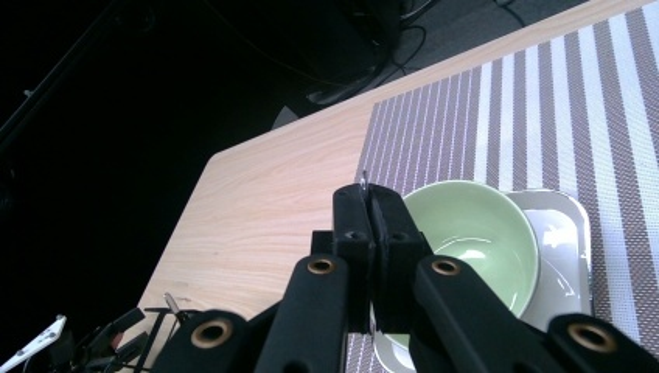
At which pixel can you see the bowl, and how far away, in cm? column 484, row 233, 25.6 cm
